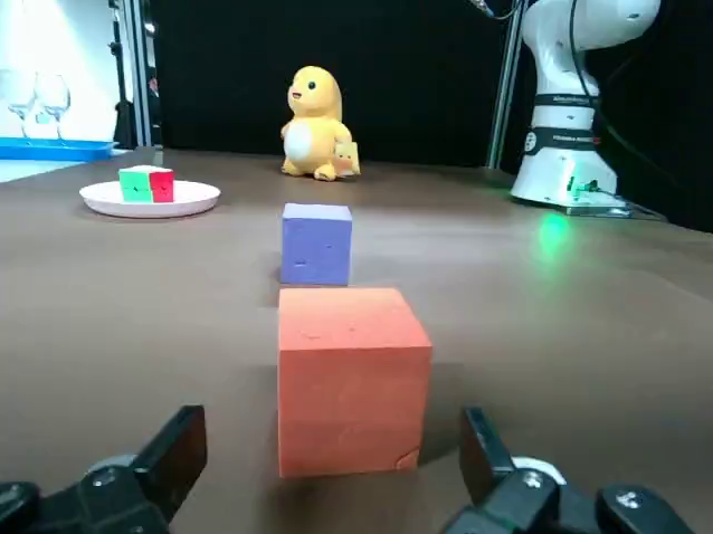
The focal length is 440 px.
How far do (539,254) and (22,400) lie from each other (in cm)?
51.7

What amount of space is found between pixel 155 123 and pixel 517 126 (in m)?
1.161

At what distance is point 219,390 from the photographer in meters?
0.234

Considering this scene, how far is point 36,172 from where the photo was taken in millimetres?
865

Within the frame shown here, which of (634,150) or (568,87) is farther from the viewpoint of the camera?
(634,150)

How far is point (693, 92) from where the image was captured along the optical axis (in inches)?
29.83

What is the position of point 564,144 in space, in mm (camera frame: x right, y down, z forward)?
(392, -230, 813)

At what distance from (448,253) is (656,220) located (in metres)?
0.551

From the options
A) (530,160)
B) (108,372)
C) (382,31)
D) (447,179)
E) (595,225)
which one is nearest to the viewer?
(108,372)

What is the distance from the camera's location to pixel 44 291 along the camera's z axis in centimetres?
33.7

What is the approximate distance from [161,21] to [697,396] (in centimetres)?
152.3

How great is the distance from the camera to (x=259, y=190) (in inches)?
31.70

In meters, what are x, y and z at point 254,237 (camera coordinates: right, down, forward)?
(-0.122, -0.035, 0.518)

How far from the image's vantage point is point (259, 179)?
3.069ft

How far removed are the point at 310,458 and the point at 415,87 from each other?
142.6 cm

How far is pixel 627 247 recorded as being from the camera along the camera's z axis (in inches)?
23.56

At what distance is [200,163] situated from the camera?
1.108 metres

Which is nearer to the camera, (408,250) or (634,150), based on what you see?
(408,250)

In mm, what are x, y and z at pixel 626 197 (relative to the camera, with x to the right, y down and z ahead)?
(567, -147, 903)

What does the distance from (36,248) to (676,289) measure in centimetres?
65.2

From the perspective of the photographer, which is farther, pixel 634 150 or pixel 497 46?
pixel 497 46

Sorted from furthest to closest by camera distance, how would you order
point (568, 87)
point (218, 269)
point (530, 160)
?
point (530, 160), point (568, 87), point (218, 269)

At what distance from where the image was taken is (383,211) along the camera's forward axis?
710mm
